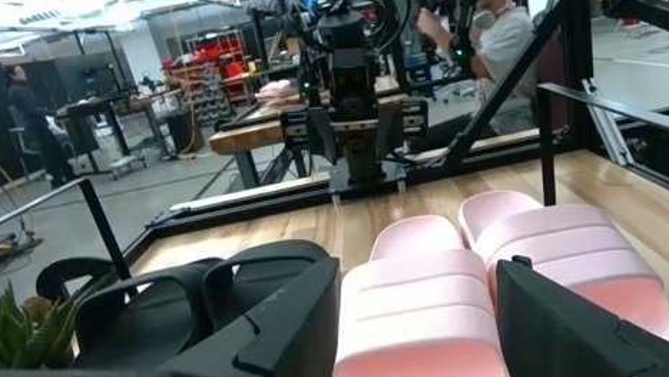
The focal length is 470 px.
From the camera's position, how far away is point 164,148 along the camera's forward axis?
532.4 centimetres

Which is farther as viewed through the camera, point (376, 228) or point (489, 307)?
point (376, 228)

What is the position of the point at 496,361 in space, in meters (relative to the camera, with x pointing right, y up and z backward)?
(0.082, -0.088, -0.226)

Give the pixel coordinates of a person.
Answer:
(494, 12)

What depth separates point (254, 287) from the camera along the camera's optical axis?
0.385 m

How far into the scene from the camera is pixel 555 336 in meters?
0.073

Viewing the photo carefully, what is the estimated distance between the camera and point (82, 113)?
5.002 meters

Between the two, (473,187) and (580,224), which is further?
(473,187)

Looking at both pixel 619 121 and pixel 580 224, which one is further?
pixel 619 121

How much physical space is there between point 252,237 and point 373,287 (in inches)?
17.68

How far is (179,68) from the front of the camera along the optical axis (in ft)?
16.660

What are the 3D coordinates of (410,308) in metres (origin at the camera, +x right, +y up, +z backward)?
(0.043, -0.068, -0.259)

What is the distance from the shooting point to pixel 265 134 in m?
1.855

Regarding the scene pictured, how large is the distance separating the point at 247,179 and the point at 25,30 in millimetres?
3986

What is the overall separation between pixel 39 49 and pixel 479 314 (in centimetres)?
562.0

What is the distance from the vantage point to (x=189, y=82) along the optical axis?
16.765 feet

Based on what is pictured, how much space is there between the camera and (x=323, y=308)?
8.3 centimetres

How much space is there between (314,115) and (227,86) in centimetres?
474.3
